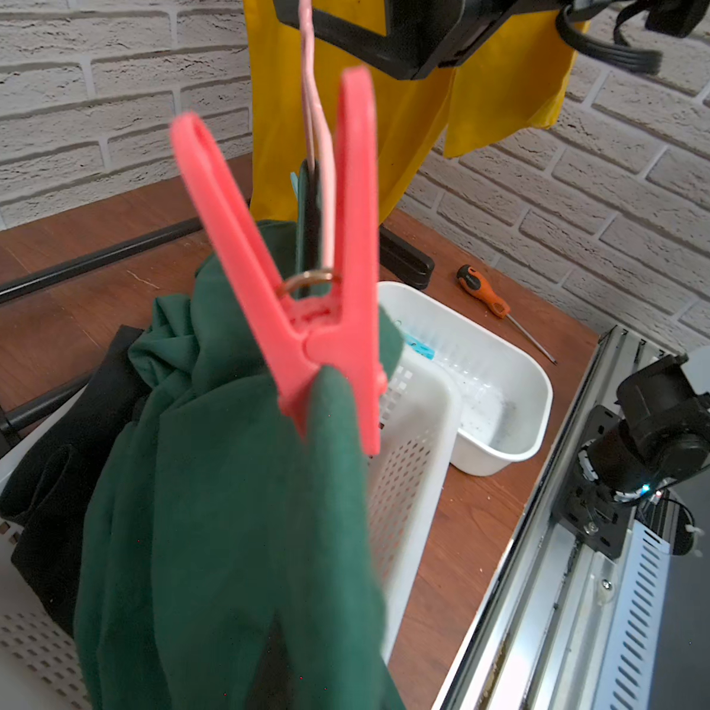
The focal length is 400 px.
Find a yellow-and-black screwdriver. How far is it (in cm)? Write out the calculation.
Pixel: (471, 279)
Opposite edges: (460, 269), (555, 364)
Size in the image = √((555 - 460)² + (364 - 269)²) = 134 px
True size ≈ 19.7 cm
Depth = focal length × true size / size in the image = 400 × 19.7 / 134 = 58.8 cm
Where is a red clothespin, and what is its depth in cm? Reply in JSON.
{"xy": [318, 331], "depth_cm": 7.8}
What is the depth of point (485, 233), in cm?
74.1
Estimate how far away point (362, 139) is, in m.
0.07
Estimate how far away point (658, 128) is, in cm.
52.9
